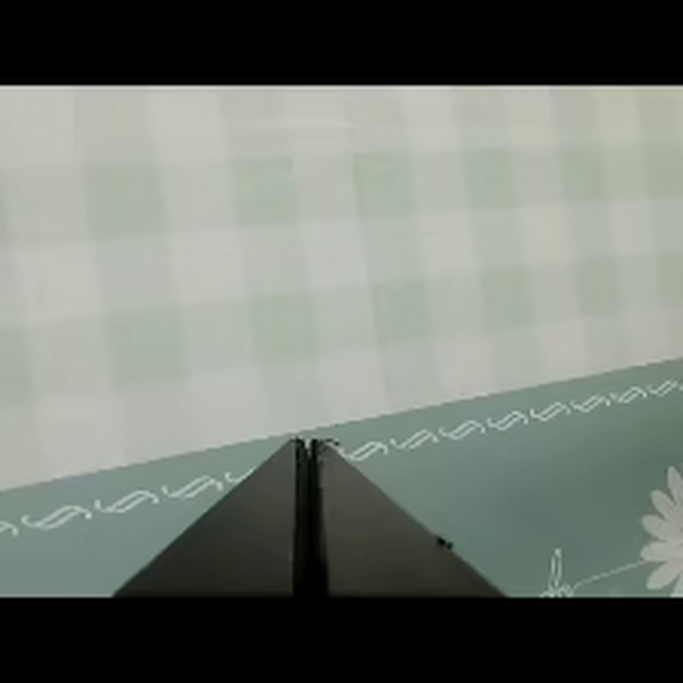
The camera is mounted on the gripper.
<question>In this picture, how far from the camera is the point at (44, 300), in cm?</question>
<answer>Approximately 36.7 centimeters.</answer>
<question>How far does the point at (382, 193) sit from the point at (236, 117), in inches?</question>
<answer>It comes to 3.8 inches.</answer>
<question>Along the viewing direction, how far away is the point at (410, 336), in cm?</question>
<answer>Looks like 44.5 centimeters.</answer>
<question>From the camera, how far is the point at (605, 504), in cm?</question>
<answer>It's 49.3 centimeters away.</answer>
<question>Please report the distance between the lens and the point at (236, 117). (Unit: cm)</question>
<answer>Maybe 41.1 centimeters.</answer>
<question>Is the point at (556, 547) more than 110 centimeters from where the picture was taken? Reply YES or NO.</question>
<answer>NO.</answer>
